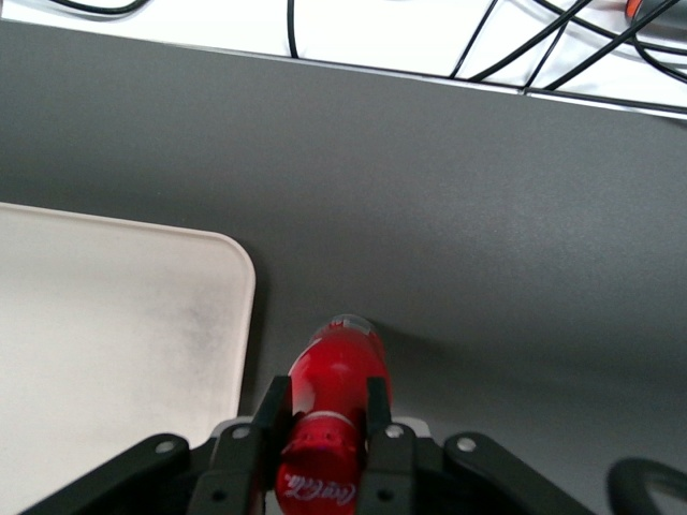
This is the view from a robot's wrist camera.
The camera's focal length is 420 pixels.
[request] Which lies at the greater depth: the bottle at (332,396) or the point at (59,65)?
[reply] The point at (59,65)
[request] Which lies at the greater depth: the point at (519,477) or the point at (327,282)?
[reply] The point at (327,282)
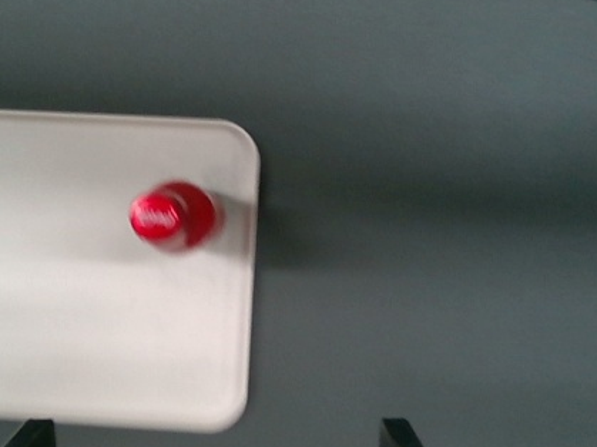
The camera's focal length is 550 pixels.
[request] Which lies at the greater depth: the point at (379,311) or the coke bottle at (171,215)?
[reply] The point at (379,311)
